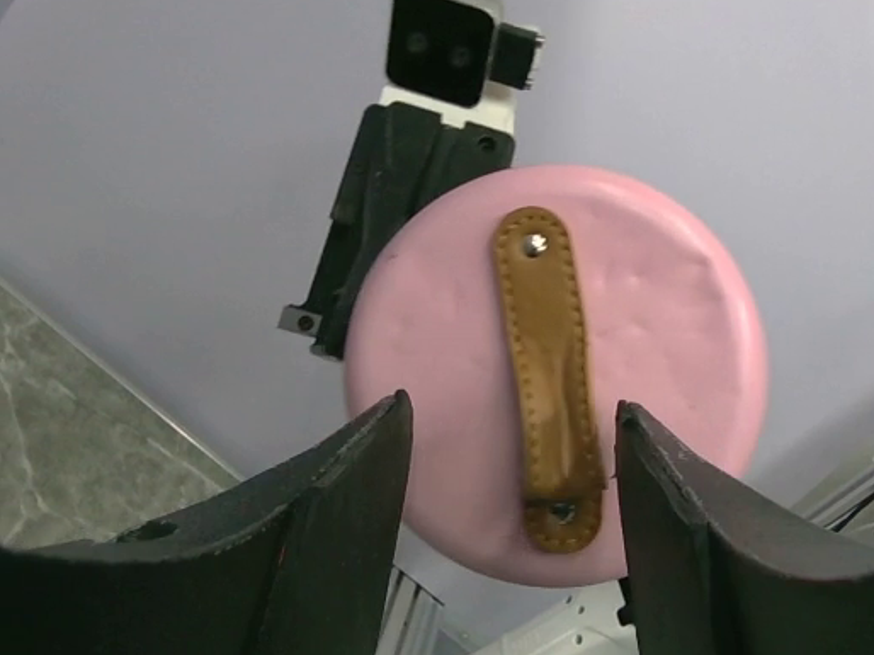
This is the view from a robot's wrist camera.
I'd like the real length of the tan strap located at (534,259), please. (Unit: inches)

3.1 inches

